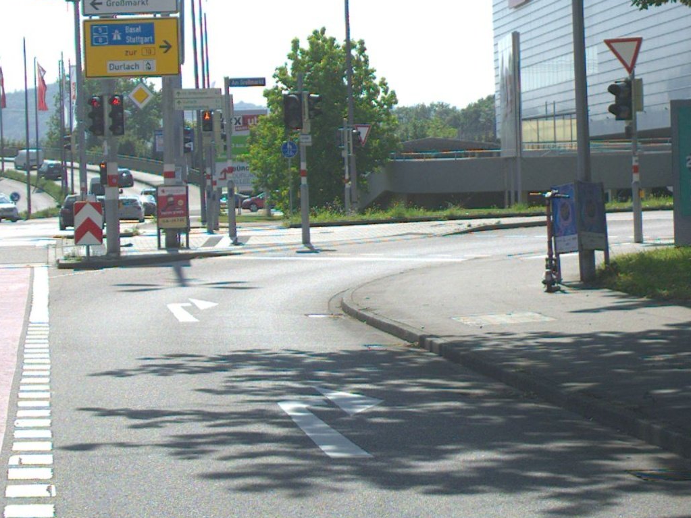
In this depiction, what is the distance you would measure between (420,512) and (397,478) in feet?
4.03

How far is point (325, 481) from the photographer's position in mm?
11851

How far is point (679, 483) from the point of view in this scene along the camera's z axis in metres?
11.9

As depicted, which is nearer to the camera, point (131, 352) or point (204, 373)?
point (204, 373)

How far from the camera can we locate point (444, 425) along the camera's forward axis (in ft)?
48.6

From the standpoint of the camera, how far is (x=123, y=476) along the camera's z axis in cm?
1209

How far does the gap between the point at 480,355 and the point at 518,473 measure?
8171 millimetres

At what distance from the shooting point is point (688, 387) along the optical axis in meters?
16.0

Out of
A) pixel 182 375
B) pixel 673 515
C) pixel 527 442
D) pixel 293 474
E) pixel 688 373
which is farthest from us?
pixel 182 375

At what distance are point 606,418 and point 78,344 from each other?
27.0 ft

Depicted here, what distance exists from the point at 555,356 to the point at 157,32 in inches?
1111

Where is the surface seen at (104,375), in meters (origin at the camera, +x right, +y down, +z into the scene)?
(-1.96, 0.94, 18.79)

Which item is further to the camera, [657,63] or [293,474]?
[657,63]

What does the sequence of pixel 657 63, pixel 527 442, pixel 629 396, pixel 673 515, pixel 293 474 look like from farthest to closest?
pixel 657 63
pixel 629 396
pixel 527 442
pixel 293 474
pixel 673 515

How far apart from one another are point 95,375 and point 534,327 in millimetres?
5431

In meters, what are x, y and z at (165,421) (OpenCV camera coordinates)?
(-1.17, 1.05, 15.12)

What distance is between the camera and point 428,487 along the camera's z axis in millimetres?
11609

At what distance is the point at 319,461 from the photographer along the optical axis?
41.6 feet

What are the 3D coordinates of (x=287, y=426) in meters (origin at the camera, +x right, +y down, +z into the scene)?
(-0.37, 1.06, 14.73)

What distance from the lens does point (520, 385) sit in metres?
18.1

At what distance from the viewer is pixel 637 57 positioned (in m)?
42.9

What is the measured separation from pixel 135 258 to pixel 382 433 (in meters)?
27.1
